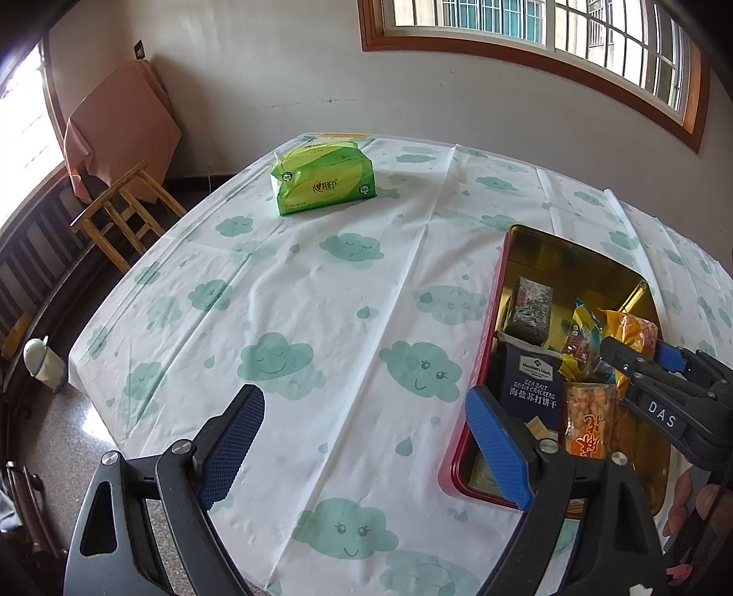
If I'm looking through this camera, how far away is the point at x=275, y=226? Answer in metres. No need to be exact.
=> About 0.34 metres from the camera.
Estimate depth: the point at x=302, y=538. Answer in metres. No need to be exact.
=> Close to 0.14 metres.
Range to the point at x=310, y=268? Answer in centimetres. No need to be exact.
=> The depth is 29 centimetres.
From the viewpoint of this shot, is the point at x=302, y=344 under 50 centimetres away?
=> yes
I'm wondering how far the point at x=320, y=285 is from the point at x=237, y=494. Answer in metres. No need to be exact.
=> Roughly 0.20 metres in a straight line.
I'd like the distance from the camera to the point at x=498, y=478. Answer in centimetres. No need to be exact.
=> 7 centimetres from the camera.
